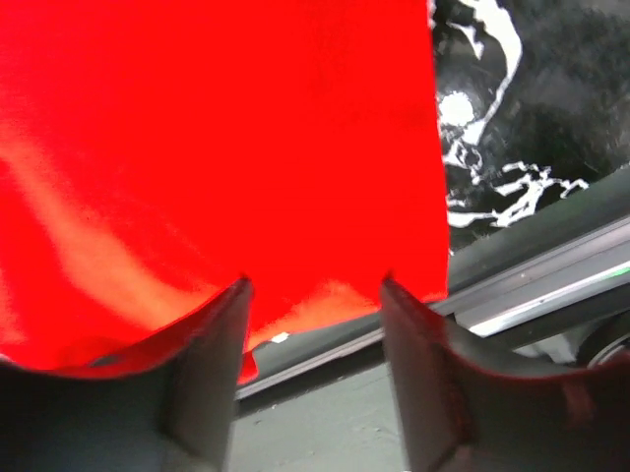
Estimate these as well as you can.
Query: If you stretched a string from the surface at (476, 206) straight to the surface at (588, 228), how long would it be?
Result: 6.0 centimetres
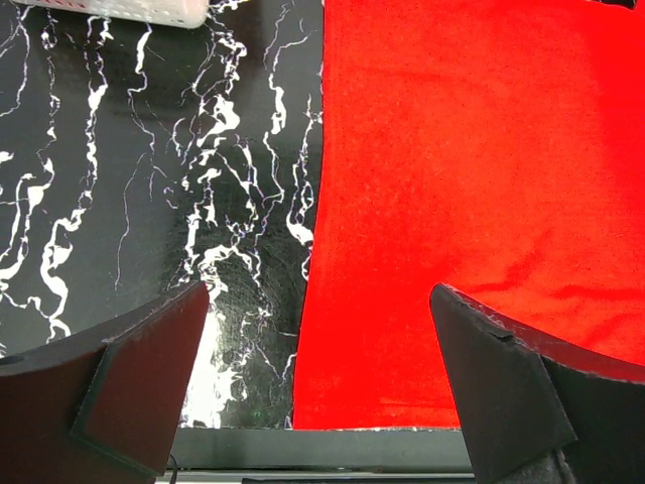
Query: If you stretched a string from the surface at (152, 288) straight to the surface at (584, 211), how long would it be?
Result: 43.3 centimetres
